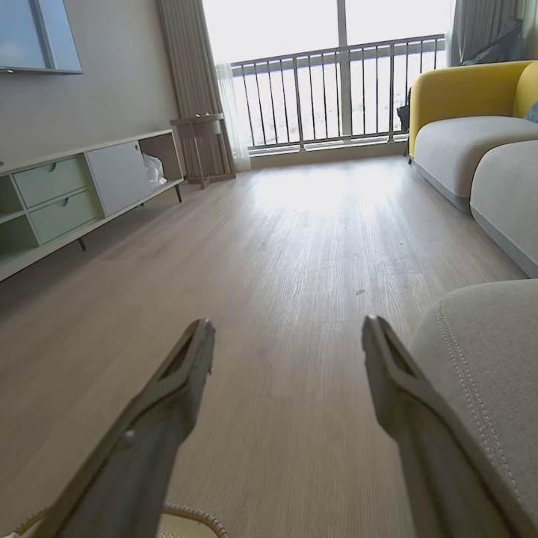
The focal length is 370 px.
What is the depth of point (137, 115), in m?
2.641
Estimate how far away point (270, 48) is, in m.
3.170
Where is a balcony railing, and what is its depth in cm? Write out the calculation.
Position in the image: (317, 96)
Endpoints: (337, 48), (349, 139)
Size in pixels = sqrt((349 - 337)**2 + (139 - 48)**2) = 92 px
True size ~ 76.7 cm
Distance = focal length * true size / size in pixels = 370 * 76.7 / 92 = 308.5 cm
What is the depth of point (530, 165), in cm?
107.2
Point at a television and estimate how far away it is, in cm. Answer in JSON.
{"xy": [4, 36], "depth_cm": 158.5}
